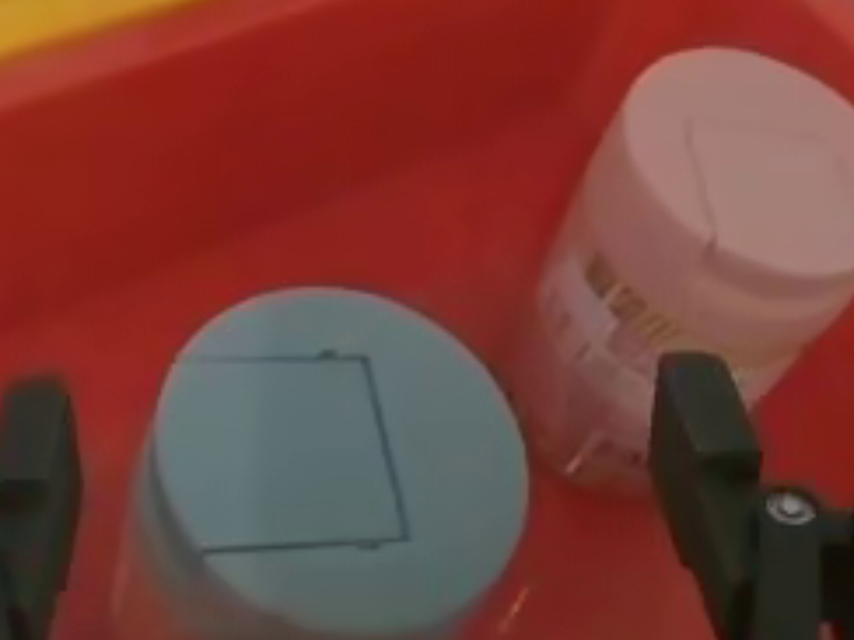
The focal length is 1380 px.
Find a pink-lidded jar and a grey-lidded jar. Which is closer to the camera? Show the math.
Pink-lidded jar: at (729, 208), depth: about 21.8 cm
Grey-lidded jar: at (330, 470), depth: about 17.2 cm
Comparison: 17.2 < 21.8
Answer: grey-lidded jar
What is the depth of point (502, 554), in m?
0.169
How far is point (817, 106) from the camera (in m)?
0.236
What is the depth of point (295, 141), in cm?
27.9
